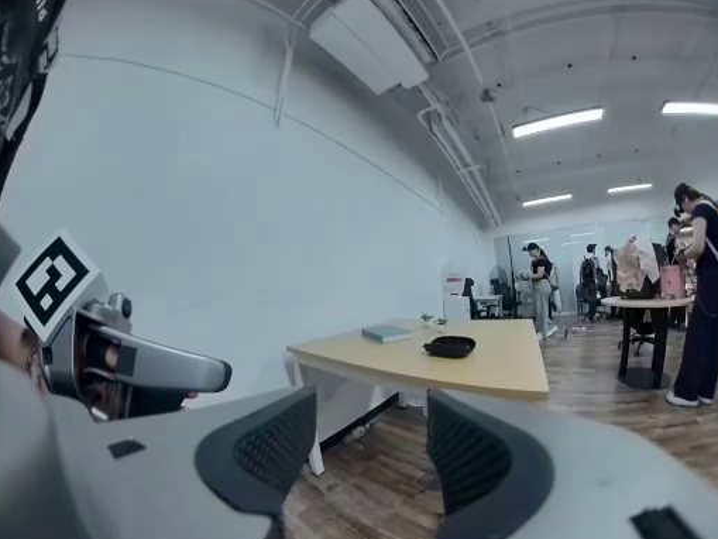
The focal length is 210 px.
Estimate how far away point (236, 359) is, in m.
0.854
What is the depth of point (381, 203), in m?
1.885
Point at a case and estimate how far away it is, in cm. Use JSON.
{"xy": [450, 346], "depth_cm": 65.5}
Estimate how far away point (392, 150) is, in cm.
217.4
